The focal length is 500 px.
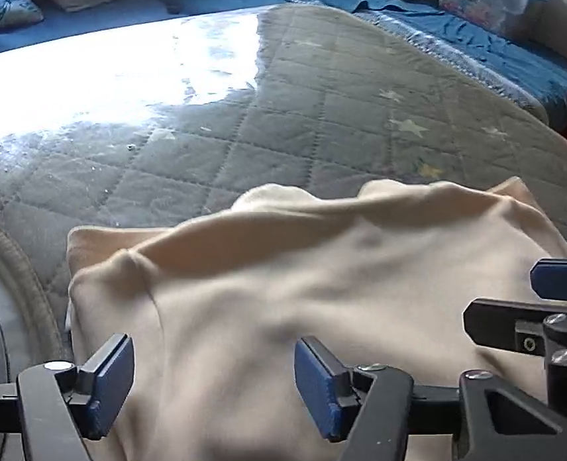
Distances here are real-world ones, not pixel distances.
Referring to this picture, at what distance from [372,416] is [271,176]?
0.235m

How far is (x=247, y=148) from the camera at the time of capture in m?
0.329

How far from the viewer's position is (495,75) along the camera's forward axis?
1413 mm

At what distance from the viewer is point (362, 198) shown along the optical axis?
0.259m

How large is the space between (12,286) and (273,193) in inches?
5.65

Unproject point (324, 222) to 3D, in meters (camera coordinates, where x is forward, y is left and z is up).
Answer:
(0.242, -0.020, 0.004)

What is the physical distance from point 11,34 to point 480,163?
144.3cm

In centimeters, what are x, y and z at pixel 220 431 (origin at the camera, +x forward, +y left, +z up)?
(14.8, 1.9, -6.5)

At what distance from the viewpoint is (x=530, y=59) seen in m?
1.587

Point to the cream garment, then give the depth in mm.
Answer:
(299, 291), 208 mm

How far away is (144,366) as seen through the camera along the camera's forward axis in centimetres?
16.9

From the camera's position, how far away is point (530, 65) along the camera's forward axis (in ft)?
4.998

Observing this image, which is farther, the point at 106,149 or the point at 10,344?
the point at 106,149

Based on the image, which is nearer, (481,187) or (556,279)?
(556,279)

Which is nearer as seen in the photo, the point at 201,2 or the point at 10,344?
the point at 10,344

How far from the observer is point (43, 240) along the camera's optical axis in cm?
23.9

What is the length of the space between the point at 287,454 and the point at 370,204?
14.3cm

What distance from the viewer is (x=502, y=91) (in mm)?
1360
